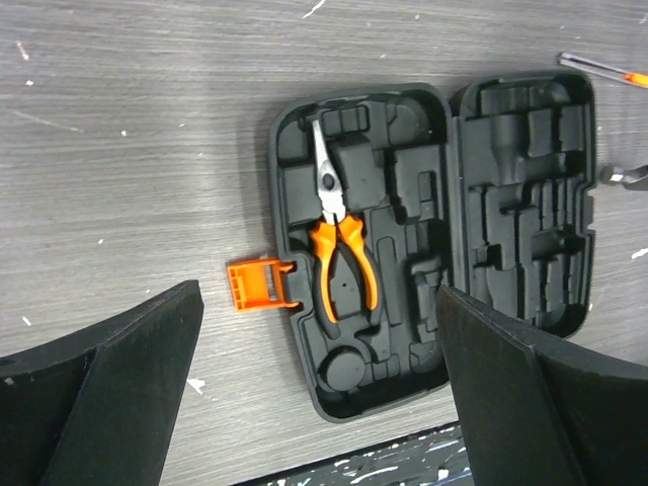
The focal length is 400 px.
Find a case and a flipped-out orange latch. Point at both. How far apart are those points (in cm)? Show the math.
Case: pixel (467, 187), depth ≈ 31.3 cm
Flipped-out orange latch: pixel (248, 275), depth ≈ 29.4 cm
Offset across the image ≈ 18.3 cm
Depth offset = 31.3 − 29.4 = 1.9 cm
Distance = √(offset across the image² + depth offset²) = √(18.3² + 1.9²) = 18.4 cm
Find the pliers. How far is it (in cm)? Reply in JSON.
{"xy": [349, 225], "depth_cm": 29.2}
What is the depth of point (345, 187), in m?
0.286
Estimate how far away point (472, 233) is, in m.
0.334
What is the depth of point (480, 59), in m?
0.333
